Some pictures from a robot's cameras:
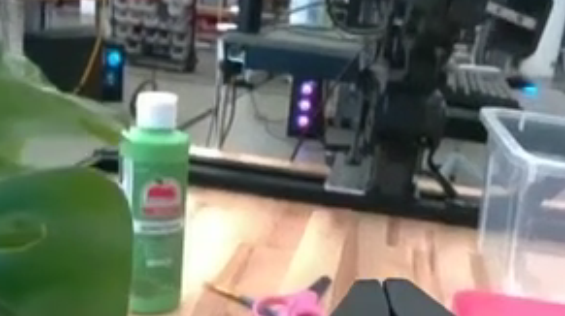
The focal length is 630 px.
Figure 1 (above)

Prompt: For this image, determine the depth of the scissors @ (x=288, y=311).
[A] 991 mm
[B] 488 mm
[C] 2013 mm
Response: B

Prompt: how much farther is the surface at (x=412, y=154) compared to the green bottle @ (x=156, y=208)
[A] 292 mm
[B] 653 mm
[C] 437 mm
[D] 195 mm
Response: A

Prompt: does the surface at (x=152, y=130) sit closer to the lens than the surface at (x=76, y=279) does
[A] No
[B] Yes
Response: A

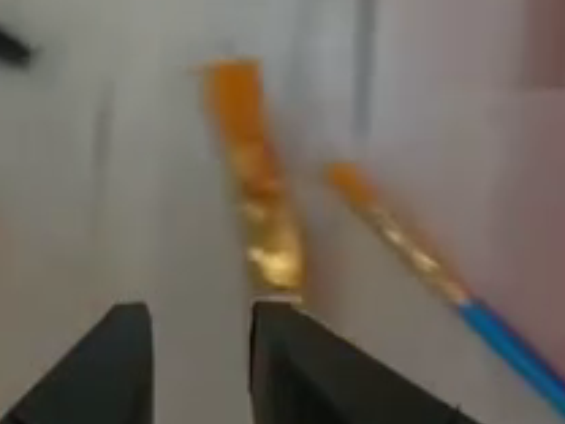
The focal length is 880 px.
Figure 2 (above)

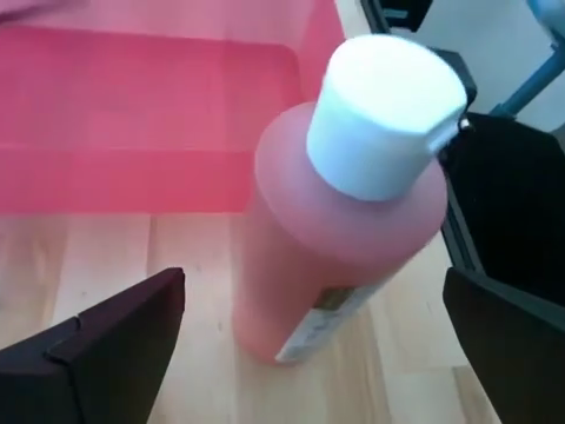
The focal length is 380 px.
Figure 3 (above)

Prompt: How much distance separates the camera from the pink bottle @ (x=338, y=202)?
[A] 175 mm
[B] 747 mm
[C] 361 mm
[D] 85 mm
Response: D

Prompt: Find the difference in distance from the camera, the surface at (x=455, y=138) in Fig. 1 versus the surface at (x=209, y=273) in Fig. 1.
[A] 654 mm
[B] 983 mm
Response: A

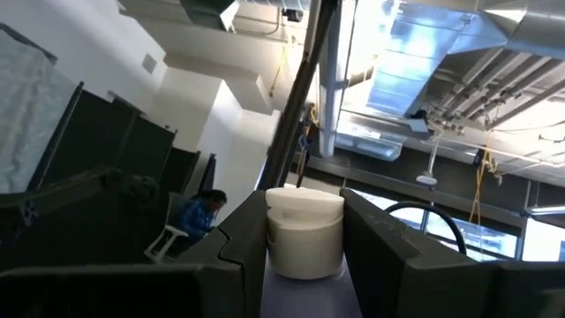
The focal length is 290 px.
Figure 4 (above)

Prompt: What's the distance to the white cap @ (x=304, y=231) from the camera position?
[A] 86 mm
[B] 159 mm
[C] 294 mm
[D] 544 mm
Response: A

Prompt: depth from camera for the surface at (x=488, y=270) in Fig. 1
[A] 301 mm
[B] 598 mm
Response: B

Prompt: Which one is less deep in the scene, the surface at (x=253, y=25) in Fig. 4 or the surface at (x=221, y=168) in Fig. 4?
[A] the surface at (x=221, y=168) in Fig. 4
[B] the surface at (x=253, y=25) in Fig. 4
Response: B

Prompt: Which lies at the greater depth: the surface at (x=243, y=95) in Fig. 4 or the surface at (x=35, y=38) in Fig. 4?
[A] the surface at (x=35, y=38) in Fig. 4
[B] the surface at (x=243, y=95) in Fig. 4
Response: B

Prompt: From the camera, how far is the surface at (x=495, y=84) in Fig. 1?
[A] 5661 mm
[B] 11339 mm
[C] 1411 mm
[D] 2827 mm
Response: C

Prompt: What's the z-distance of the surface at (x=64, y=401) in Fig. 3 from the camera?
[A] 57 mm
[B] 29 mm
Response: A

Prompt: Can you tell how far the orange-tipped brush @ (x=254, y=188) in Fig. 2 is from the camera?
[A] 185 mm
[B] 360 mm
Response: A

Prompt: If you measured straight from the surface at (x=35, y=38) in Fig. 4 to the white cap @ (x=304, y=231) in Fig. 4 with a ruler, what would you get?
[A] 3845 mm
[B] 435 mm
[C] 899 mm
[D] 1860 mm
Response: A

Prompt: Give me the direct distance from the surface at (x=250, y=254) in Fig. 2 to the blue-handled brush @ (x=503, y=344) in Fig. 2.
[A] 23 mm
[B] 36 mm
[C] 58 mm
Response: C

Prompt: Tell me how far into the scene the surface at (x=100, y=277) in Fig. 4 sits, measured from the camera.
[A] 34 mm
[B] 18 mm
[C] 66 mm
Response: A

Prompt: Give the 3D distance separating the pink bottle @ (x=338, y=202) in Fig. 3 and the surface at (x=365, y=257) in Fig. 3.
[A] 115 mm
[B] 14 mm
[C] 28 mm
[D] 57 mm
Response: B

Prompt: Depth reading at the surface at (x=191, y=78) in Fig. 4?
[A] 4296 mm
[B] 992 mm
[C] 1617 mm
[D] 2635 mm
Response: A

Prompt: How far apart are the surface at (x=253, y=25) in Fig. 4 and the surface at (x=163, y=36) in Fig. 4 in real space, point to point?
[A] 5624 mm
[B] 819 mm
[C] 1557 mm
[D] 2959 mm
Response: C

